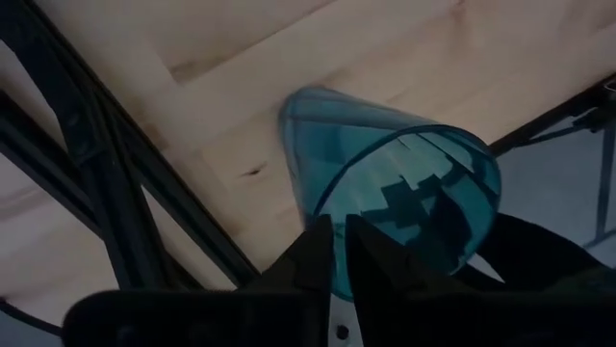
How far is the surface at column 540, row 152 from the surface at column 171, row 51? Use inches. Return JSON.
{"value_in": 17.6}

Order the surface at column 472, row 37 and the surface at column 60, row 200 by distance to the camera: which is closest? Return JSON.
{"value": "surface at column 60, row 200"}

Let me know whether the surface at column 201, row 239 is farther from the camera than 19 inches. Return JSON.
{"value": false}

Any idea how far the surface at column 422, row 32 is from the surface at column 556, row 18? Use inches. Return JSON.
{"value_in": 5.5}

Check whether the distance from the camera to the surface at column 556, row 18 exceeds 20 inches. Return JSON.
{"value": false}

